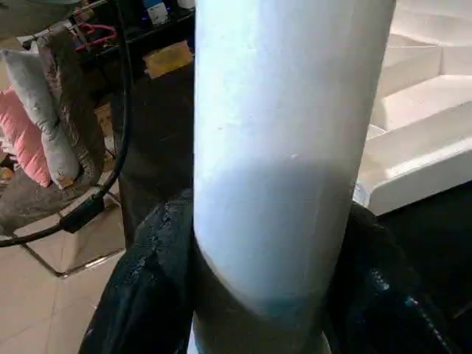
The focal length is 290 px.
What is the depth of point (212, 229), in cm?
6.8
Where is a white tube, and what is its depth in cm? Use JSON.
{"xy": [289, 69], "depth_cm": 5.2}
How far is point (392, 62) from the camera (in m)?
0.336
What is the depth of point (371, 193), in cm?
20.4
